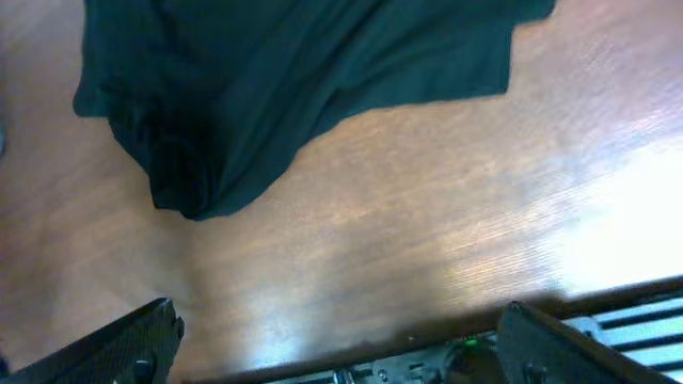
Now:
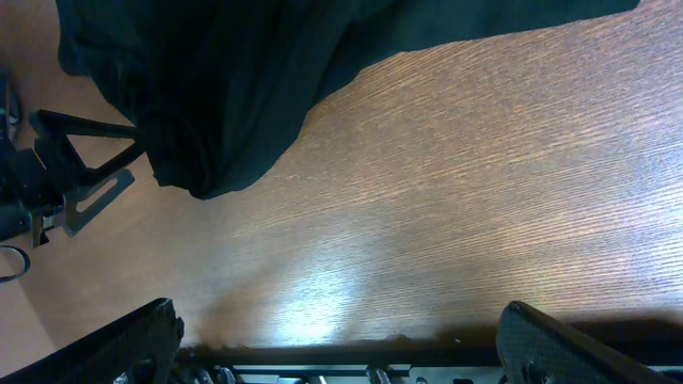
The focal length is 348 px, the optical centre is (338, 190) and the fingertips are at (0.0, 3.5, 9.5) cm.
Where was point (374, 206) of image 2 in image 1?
[344, 225]
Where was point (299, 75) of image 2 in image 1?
[295, 121]
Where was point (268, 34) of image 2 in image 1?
[274, 92]
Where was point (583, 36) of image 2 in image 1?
[481, 107]
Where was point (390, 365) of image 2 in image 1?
[354, 365]
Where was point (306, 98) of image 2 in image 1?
[301, 138]
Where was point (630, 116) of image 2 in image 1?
[514, 155]
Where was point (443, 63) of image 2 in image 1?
[397, 120]
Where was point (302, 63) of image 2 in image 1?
[299, 113]
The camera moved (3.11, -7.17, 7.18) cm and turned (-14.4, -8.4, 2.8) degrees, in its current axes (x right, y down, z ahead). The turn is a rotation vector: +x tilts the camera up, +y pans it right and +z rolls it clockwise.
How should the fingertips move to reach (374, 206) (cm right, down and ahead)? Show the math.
In image 1: (344, 225)
Lens distortion: small
Corrected for the turn = (344, 225) rotated by (14.4, 8.4, -2.8) degrees = (396, 135)
Parallax in y = 135 − 206 = -71 px
Pixels from centre = 135 − 190 = -55 px
Depth = (focal length × move down − pixels from centre × move ahead) / parallax = (348 × (-7.17) − (-55) × 7.18) / (-71) = (-2495.16 − (-394.9)) / (-71) = -2100.26 / (-71) = 29.6 cm
Right of the camera = (x − centre x) × depth / focal length = (374 − 338) × 29.6 / 348 = 3.1 cm
Down from the camera = (y − centre y) × depth / focal length = (206 − 190) × 29.6 / 348 = 1.4 cm
From the fingertips = (right, down, depth) − fingertips = (3.1, 1.4, 29.6) − (0.0, 3.5, 9.5) = (3.1, -2.1, 20.1) cm
Between the fingers? no
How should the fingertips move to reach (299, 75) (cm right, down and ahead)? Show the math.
In image 1: (295, 121)
Lens distortion: small
Corrected for the turn = (295, 121) rotated by (14.4, 8.4, -2.8) degrees = (339, 25)
Parallax in y = 25 − 75 = -50 px
Pixels from centre = 25 − 190 = -165 px
Depth = (focal length × move down − pixels from centre × move ahead) / parallax = (348 × (-7.17) − (-165) × 7.18) / (-50) = (-2495.16 − (-1184.7)) / (-50) = -1310.46 / (-50) = 26.2 cm
Right of the camera = (x − centre x) × depth / focal length = (299 − 338) × 26.2 / 348 = -2.9 cm
Down from the camera = (y − centre y) × depth / focal length = (75 − 190) × 26.2 / 348 = -8.7 cm
From the fingertips = (right, down, depth) − fingertips = (-2.9, -8.7, 26.2) − (0.0, 3.5, 9.5) = (-2.9, -12.2, 16.7) cm
Between the fingers? no
